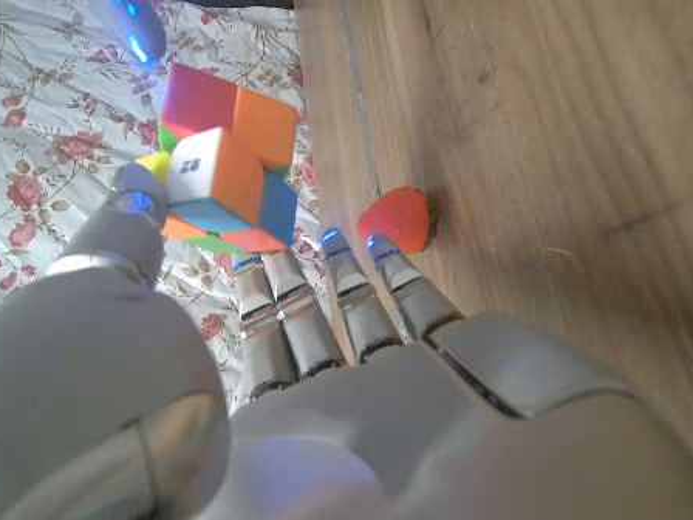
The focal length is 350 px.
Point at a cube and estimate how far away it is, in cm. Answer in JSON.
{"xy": [217, 171], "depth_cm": 11.3}
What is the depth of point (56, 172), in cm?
53.9
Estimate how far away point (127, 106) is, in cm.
59.7
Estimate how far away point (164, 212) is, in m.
0.112
